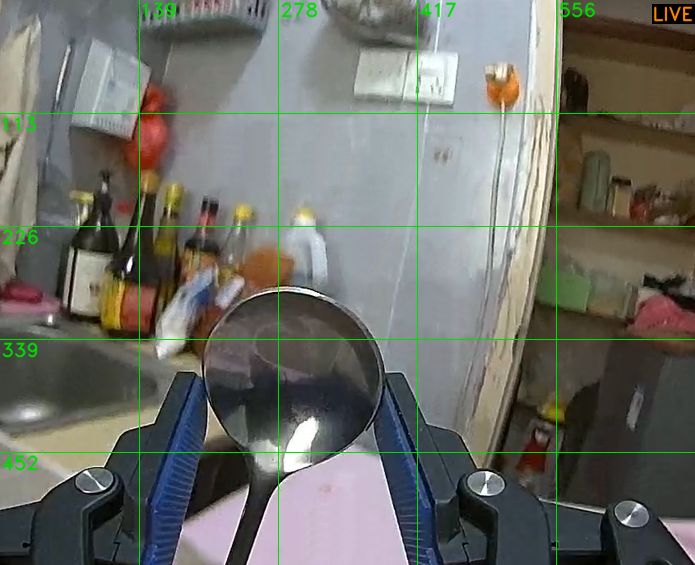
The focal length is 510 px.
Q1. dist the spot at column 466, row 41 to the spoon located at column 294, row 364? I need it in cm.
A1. Approx. 78.4 cm.

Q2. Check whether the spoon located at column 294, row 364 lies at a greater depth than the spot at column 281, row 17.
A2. No.

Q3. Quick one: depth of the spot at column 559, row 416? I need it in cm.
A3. Approx. 173.0 cm.

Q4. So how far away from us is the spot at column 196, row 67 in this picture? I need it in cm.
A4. Approx. 94.2 cm.

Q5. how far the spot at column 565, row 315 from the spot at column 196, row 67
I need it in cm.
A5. Approx. 159.8 cm.

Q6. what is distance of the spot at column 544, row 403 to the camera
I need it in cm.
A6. Approx. 186.4 cm.

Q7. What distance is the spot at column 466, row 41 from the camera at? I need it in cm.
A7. Approx. 74.7 cm.

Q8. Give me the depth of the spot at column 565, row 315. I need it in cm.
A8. Approx. 186.7 cm.

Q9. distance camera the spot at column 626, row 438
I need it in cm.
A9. Approx. 103.5 cm.

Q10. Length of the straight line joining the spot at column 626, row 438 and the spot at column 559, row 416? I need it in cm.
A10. Approx. 71.8 cm.

